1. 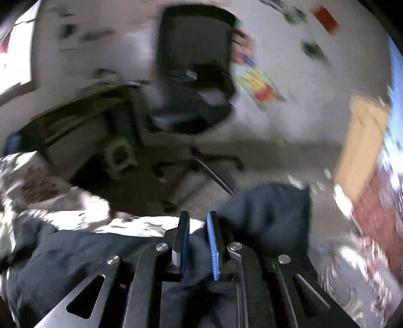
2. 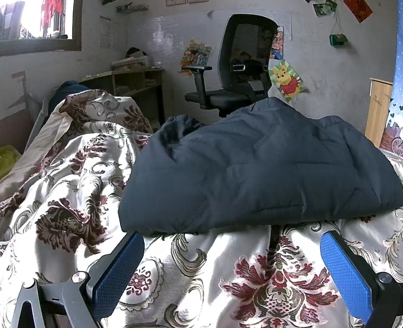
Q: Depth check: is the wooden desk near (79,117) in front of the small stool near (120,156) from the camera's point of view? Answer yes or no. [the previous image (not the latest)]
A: yes
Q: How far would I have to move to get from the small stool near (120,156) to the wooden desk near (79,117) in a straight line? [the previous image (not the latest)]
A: They're about 536 mm apart.
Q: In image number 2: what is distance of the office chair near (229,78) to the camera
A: Maybe 1058 mm.
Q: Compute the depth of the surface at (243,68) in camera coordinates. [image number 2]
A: I'd estimate 1066 mm.
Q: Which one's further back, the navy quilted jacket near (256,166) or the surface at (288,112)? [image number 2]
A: The surface at (288,112) is the farther one.
